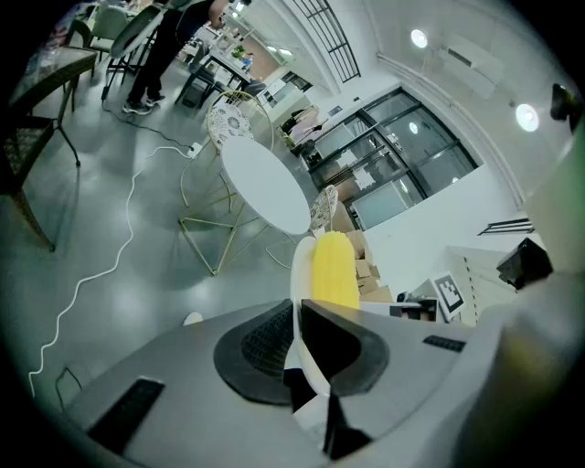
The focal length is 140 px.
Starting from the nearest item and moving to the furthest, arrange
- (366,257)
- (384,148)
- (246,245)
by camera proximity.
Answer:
(246,245), (366,257), (384,148)

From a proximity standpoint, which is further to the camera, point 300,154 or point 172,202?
point 300,154

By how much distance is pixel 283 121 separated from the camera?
398.7 cm

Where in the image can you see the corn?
(333, 271)

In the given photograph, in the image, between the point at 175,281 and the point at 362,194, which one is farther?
the point at 362,194

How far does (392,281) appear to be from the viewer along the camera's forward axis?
2723 mm

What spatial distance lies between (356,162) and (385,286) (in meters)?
3.503

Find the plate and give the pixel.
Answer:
(300, 274)

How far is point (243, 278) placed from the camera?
0.946m

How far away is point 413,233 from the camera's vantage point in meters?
2.588

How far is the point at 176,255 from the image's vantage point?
0.650 meters

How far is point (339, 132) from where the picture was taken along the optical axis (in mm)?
3858

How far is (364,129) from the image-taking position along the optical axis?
11.500 ft

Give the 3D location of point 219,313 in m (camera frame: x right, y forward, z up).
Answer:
(-0.444, 0.698, -0.474)

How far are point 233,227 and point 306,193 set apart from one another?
261.4cm

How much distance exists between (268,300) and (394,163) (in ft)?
14.520

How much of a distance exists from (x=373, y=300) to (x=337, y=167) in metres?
3.831

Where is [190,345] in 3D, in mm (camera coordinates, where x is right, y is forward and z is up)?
(-48, 45, -52)

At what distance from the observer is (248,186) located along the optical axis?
391mm
